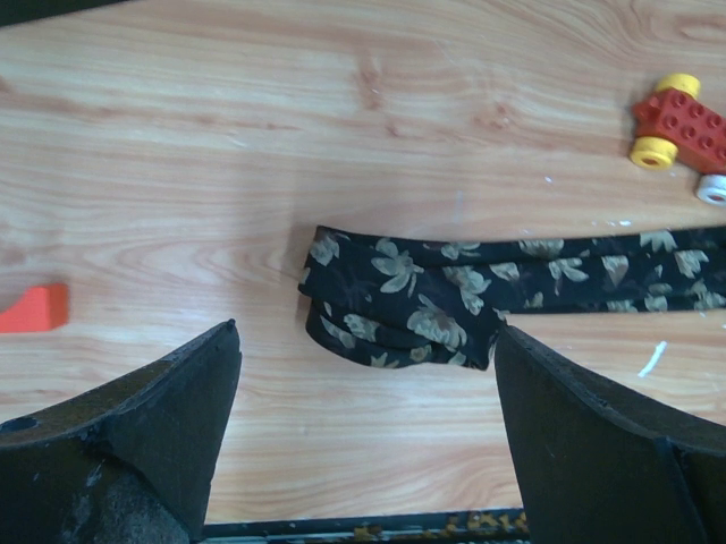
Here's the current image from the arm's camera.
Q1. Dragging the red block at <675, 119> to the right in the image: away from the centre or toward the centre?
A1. away from the centre

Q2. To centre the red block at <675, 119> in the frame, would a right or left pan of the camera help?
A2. right

